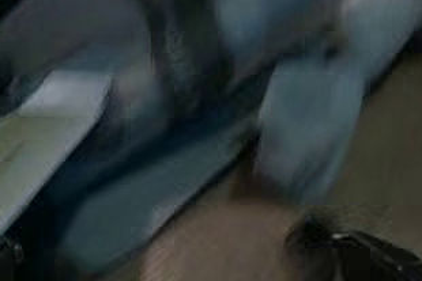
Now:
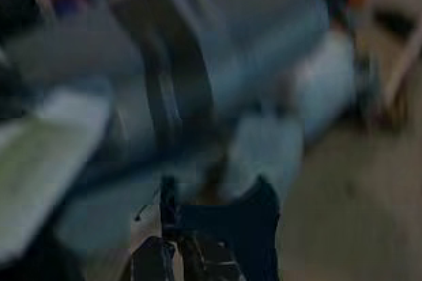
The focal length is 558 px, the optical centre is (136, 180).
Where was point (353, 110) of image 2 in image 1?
out of view
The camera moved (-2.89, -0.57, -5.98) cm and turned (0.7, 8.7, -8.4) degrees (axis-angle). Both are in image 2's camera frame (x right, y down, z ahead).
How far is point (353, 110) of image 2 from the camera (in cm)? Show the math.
Match in image 1: out of view, so can't triangulate
Depth: about 36.1 cm
